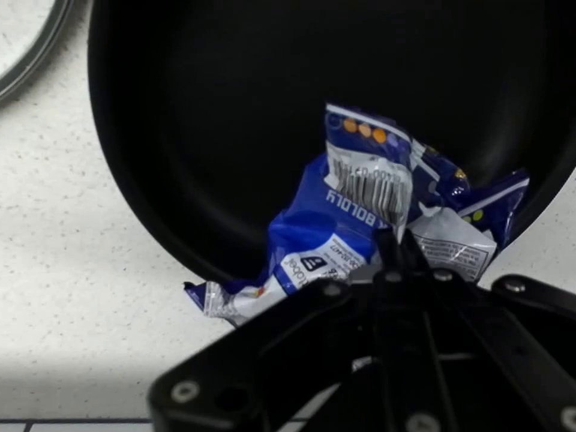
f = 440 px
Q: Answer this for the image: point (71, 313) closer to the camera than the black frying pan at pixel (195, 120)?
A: No.
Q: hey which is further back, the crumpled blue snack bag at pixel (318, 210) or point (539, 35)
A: Point (539, 35).
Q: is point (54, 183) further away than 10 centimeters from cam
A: Yes.
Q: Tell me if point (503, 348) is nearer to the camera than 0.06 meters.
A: No.
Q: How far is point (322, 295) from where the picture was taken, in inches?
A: About 4.6 inches.
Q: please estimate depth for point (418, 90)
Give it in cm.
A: About 28.3 centimeters.
